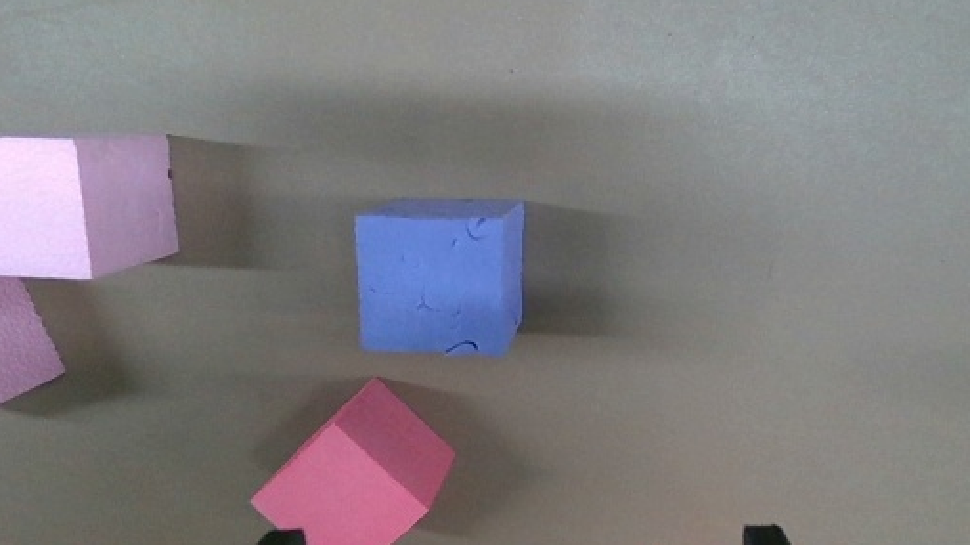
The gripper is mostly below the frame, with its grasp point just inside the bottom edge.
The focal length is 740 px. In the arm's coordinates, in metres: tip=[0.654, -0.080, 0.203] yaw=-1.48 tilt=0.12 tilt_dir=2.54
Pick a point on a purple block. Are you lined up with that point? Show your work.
Purple block: pixel (8, 356)
Spot straight below the gripper: (582, 302)
Offset right in the picture: about -0.280 m
Offset up in the picture: about -0.022 m
Picture right, in the arm's axes = (cos(yaw), sin(yaw)) = (cos(-1.48), sin(-1.48)) = (0.091, -0.996)
Picture up, in the arm's axes = (-sin(yaw), cos(yaw)) = (0.996, 0.091)
Move = offset right * picture right + offset up * picture up = -0.280 * (0.091, -0.996) + (-0.022) * (0.996, 0.091) = (-0.047, 0.277) m
New position = tip + move = (0.654, -0.080) + (-0.047, 0.277) = (0.607, 0.197) m
Distance to move = sqrt((-0.047)^2 + 0.277^2) = 0.281 m
Lined up (within 0.02 m)? 0.281 >= 0.02, so no
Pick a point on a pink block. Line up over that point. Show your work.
Pink block: pixel (366, 477)
Spot straight below the gripper: (582, 302)
Offset right in the picture: about -0.093 m
Offset up in the picture: about -0.067 m
Picture right, in the arm's axes = (cos(yaw), sin(yaw)) = (cos(-1.48), sin(-1.48)) = (0.091, -0.996)
Picture up, in the arm's axes = (-sin(yaw), cos(yaw)) = (0.996, 0.091)
Move = offset right * picture right + offset up * picture up = -0.093 * (0.091, -0.996) + (-0.067) * (0.996, 0.091) = (-0.075, 0.087) m
New position = tip + move = (0.654, -0.080) + (-0.075, 0.087) = (0.579, 0.007) m
Distance to move = sqrt((-0.075)^2 + 0.087^2) = 0.115 m
Lined up to begin with (within 0.02 m)? 0.115 >= 0.02, so no
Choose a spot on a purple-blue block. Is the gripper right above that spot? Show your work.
Purple-blue block: pixel (439, 257)
Spot straight below the gripper: (582, 302)
Offset right in the picture: about -0.055 m
Offset up in the picture: about 0.034 m
Picture right, in the arm's axes = (cos(yaw), sin(yaw)) = (cos(-1.48), sin(-1.48)) = (0.091, -0.996)
Picture up, in the arm's axes = (-sin(yaw), cos(yaw)) = (0.996, 0.091)
Move = offset right * picture right + offset up * picture up = -0.055 * (0.091, -0.996) + 0.034 * (0.996, 0.091) = (0.029, 0.058) m
New position = tip + move = (0.654, -0.080) + (0.029, 0.058) = (0.683, -0.022) m
Distance to move = sqrt(0.029^2 + 0.058^2) = 0.065 m
Lined up (within 0.02 m)? 0.065 >= 0.02, so no
